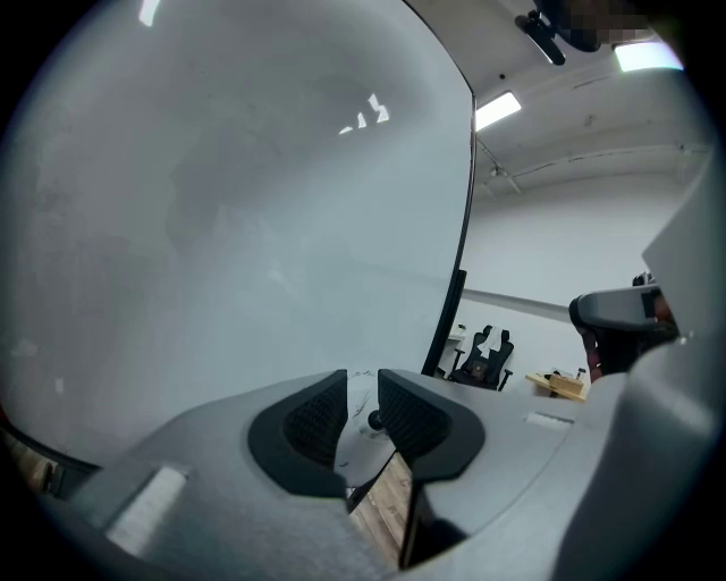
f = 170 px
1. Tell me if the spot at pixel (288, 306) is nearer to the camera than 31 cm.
Yes
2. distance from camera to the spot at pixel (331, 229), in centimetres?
13.6 cm
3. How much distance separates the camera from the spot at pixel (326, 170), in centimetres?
11.9 cm
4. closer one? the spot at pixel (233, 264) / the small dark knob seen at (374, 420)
The spot at pixel (233, 264)
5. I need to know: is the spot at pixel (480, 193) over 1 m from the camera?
Yes
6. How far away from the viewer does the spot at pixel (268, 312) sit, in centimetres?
11.7 cm
